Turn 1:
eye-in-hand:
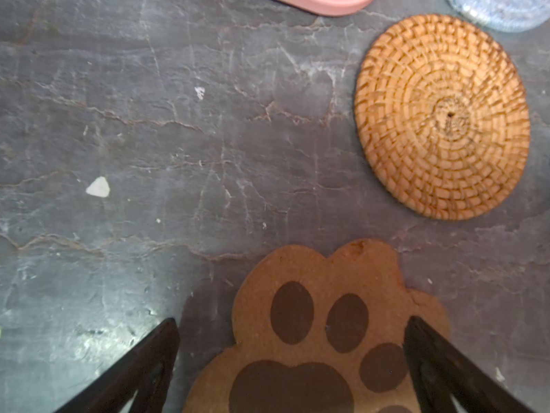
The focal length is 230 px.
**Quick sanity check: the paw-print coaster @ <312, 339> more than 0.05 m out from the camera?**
Yes

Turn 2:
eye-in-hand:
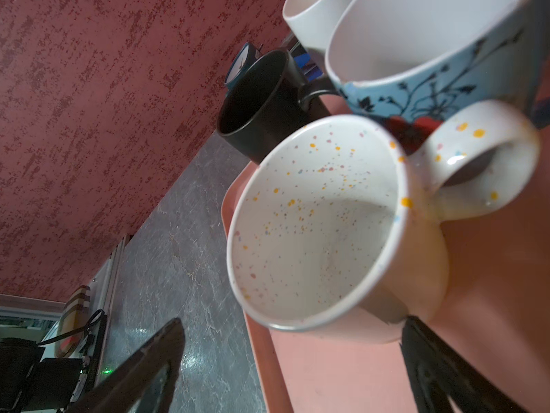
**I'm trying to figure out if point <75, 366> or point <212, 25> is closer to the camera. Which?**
I'd say point <75, 366>.

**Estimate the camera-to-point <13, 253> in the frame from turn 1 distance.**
The depth is 0.10 m.

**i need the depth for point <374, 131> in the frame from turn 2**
Around 0.09 m.

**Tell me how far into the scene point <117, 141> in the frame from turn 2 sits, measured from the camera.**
0.52 m.

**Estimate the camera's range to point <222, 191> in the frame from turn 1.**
Close to 0.11 m.

